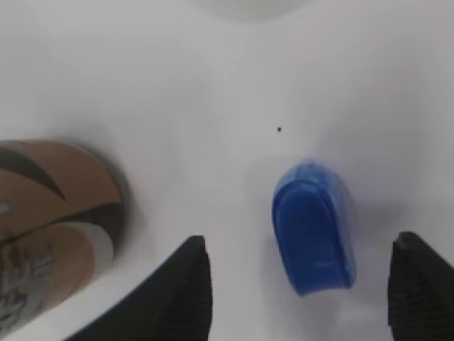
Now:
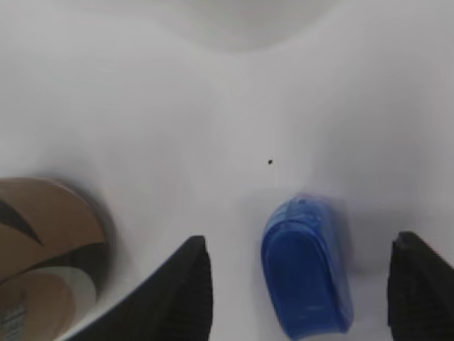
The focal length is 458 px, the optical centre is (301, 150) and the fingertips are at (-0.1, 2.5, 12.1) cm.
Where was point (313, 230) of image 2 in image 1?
[322, 191]
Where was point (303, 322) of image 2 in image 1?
[311, 277]
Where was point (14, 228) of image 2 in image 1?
[40, 183]
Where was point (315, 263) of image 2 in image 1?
[324, 222]
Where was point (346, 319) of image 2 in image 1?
[351, 276]
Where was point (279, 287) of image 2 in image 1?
[289, 243]
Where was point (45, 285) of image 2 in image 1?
[69, 238]
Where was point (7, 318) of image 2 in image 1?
[36, 265]
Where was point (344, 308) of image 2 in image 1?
[349, 266]
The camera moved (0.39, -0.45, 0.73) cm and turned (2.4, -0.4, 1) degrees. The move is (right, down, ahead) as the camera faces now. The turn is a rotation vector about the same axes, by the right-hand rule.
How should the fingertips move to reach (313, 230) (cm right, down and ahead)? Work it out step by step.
Match in image 1: (322, 191)
Lens distortion: small
Without the rotation = (322, 191) rotated by (-2.4, 0.4, -1) degrees = (326, 210)
Disparity in y = 210 - 230 = -20 px
Pixels from centre = 210 - 150 = 60 px
Depth = (focal length * move down - pixels from centre * move ahead) / disparity = (458 * (-0.45) - 60 * 0.73) / (-20) = (-206.1 - 43.8) / (-20) = -249.9 / (-20) = 12.5 cm
Right of the camera = (x - centre x) * depth / focal length = (313 - 301) * 12.5 / 458 = 0.3 cm
Down from the camera = (y - centre y) * depth / focal length = (230 - 150) * 12.5 / 458 = 2.2 cm
From the fingertips = (right, down, depth) - fingertips = (0.3, 2.2, 12.5) - (-0.1, 2.5, 12.1) = (0.4, -0.3, 0.4) cm
Is that point where the fingertips would close? yes
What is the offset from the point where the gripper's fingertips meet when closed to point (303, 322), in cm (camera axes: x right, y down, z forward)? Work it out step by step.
Match in image 1: (311, 277)
Lens distortion: small
Without the rotation = (311, 277) rotated by (-2.4, 0.4, -1) degrees = (317, 298)
Disparity in y = 298 - 322 = -24 px
Pixels from centre = 298 - 150 = 148 px
Depth = (focal length * move down - pixels from centre * move ahead) / disparity = (458 * (-0.45) - 148 * 0.73) / (-24) = (-206.1 - 108.04) / (-24) = -314.14 / (-24) = 13.1 cm
Right of the camera = (x - centre x) * depth / focal length = (303 - 301) * 13.1 / 458 = 0.1 cm
Down from the camera = (y - centre y) * depth / focal length = (322 - 150) * 13.1 / 458 = 4.9 cm
From the fingertips = (right, down, depth) - fingertips = (0.1, 4.9, 13.1) - (-0.1, 2.5, 12.1) = (0.2, 2.4, 1.0) cm
Is that point where the fingertips would close? no
